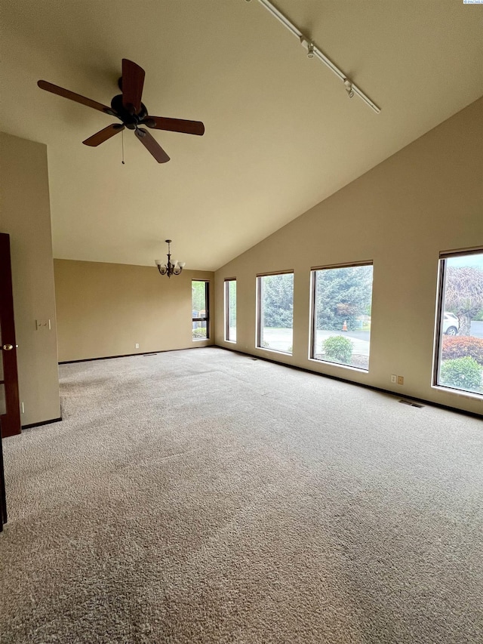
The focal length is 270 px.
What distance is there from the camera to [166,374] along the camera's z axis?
17.1 ft

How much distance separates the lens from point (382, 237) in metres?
4.15

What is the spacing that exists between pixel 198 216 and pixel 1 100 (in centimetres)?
285

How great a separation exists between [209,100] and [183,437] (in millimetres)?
3463

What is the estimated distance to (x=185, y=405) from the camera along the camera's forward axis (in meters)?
3.72

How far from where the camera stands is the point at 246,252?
22.5 ft

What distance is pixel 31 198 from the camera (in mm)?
2990

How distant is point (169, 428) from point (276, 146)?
12.2 feet

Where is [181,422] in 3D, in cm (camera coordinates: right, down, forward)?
(-71, 118, 319)

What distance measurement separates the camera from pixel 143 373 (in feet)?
17.5

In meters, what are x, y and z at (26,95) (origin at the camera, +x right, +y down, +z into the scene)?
(-1.95, -2.06, 2.46)

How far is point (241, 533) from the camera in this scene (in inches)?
65.5

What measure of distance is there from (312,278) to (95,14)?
4344 millimetres

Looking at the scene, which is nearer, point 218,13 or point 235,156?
point 218,13

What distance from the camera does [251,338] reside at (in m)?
6.94

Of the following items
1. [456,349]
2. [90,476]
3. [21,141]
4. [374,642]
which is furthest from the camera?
[456,349]

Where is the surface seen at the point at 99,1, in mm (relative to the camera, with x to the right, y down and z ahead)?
(-980, -2203, 1864)

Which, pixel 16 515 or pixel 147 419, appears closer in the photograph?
pixel 16 515

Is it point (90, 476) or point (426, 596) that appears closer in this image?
point (426, 596)

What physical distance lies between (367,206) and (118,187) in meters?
3.80

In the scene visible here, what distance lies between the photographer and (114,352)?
6.76 m

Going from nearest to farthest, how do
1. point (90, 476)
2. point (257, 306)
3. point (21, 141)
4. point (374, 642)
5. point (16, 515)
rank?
point (374, 642)
point (16, 515)
point (90, 476)
point (21, 141)
point (257, 306)

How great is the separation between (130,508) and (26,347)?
7.52 ft
